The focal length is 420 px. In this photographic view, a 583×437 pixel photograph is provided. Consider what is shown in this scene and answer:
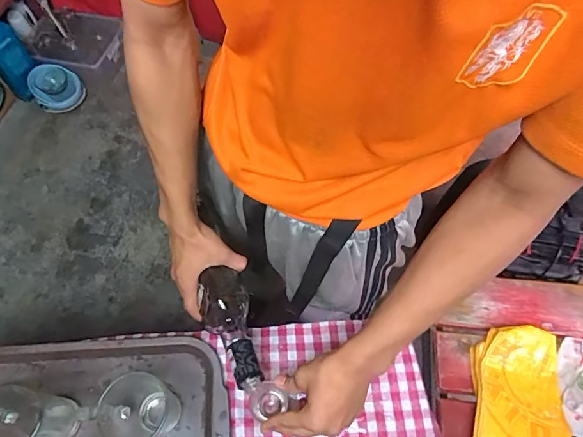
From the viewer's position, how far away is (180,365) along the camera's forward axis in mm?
562

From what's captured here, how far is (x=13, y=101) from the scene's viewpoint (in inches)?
62.70

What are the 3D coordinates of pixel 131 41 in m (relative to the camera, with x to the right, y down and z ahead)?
(-0.154, -0.170, 0.403)

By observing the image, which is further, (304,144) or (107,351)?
(107,351)

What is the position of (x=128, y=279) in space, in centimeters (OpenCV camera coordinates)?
(-51.8, 19.4, 132.8)

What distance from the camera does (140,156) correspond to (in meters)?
1.54

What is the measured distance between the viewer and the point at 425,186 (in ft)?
1.39

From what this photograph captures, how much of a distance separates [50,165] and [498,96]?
5.276ft

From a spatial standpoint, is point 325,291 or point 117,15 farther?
point 117,15

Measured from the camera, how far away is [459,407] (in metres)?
0.79

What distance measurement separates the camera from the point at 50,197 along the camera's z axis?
1.46 metres

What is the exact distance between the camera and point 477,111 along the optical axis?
11.48 inches

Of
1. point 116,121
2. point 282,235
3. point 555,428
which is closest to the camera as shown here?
point 282,235

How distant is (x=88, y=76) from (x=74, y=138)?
0.27 metres

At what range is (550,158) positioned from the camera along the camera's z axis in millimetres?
288

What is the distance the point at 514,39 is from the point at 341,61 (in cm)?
10.7

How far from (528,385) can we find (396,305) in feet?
1.80

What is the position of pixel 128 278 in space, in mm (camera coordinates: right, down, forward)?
(-517, 192, 1330)

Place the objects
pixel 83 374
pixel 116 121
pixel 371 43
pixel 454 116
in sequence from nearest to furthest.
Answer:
pixel 371 43
pixel 454 116
pixel 83 374
pixel 116 121

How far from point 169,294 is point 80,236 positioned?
1.252 feet

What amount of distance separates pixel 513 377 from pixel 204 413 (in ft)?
1.89

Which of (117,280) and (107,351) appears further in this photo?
(117,280)

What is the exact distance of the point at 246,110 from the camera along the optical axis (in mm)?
439
